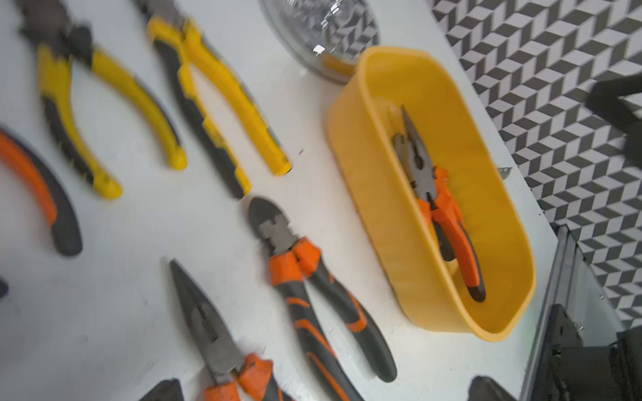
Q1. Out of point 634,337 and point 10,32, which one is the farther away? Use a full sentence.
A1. Depth comparison of point 634,337 and point 10,32: the farther is point 634,337.

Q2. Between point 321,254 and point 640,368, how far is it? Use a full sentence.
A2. The estimated distance from point 321,254 to point 640,368 is 34 cm.

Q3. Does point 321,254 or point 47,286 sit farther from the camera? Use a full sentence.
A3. Out of point 321,254 and point 47,286, the one further from the camera is point 321,254.

